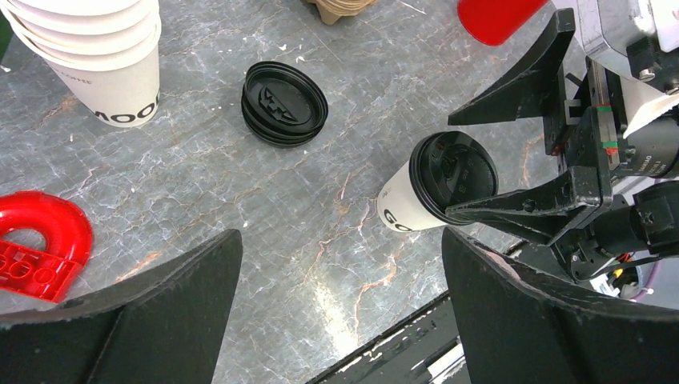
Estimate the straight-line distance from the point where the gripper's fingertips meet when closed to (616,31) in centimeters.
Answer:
15.2

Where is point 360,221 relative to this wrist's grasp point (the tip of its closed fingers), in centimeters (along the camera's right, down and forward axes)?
(2.0, 1.3, 24.3)

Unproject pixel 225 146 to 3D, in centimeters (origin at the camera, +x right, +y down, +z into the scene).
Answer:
(-12.6, -4.9, 36.4)

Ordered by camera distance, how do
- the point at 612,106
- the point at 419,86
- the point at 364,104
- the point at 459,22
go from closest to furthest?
1. the point at 612,106
2. the point at 364,104
3. the point at 419,86
4. the point at 459,22

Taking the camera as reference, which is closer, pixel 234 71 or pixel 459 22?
pixel 234 71

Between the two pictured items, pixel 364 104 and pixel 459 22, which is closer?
pixel 364 104

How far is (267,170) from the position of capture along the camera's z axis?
0.372 m

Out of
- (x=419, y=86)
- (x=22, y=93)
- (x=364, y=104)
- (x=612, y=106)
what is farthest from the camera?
(x=419, y=86)

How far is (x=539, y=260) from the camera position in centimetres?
46.6

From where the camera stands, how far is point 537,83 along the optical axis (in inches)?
10.37

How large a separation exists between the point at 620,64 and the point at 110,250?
0.377 m

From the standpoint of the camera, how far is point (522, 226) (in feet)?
0.849

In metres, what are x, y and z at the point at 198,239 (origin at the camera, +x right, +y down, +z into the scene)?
(-0.139, 0.044, 0.327)

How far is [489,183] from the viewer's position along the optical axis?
317 mm

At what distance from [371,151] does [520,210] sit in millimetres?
223

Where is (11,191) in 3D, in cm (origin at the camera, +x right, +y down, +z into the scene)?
(-28.0, -0.1, 28.8)

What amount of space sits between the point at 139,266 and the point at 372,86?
33.9 centimetres

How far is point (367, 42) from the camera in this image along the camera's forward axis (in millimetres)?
480

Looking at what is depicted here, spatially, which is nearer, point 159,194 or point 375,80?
point 159,194

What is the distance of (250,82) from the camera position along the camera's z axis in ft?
1.160

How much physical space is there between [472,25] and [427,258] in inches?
15.64

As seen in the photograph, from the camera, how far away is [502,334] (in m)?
0.092

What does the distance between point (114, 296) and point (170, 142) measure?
303 millimetres

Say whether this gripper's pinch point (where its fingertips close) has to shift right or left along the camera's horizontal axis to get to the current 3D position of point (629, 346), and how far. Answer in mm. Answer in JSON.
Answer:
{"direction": "right", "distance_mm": 45}

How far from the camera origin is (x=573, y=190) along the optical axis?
18.5 cm

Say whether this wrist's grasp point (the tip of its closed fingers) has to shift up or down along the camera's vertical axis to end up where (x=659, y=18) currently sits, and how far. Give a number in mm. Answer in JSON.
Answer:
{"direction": "up", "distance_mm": 89}

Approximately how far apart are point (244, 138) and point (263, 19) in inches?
6.65
